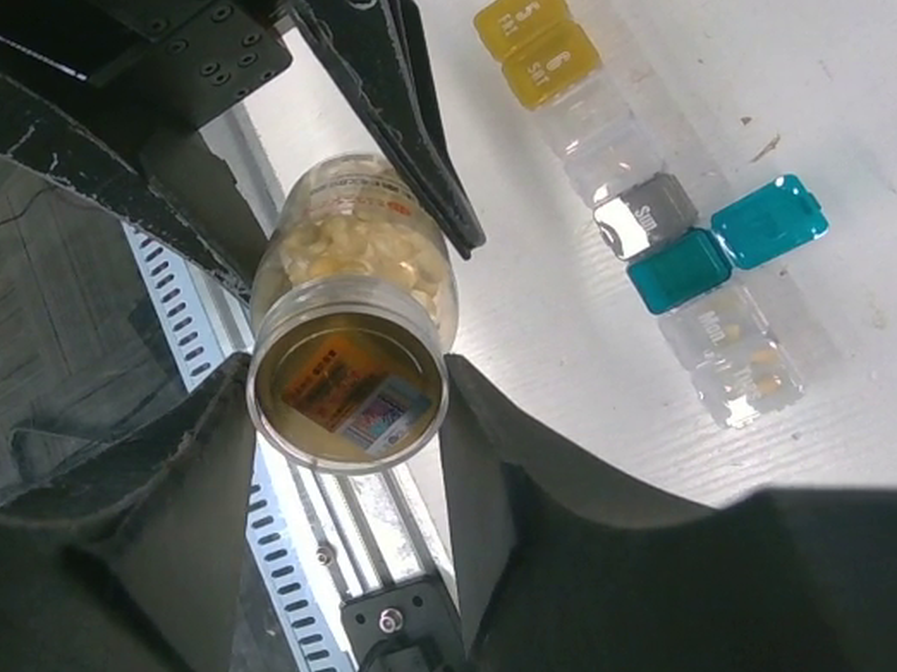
- From where this photo was taken, how far away is the bottle near column 356, row 289?
- It's about 12.8 centimeters away.
- How wide must the gripper open to fit around the bottle near column 356, row 289?
- About 4.8 centimeters across.
- From this vantage point, how far off is the yellow box near column 535, row 6?
- That's 32.4 centimeters.
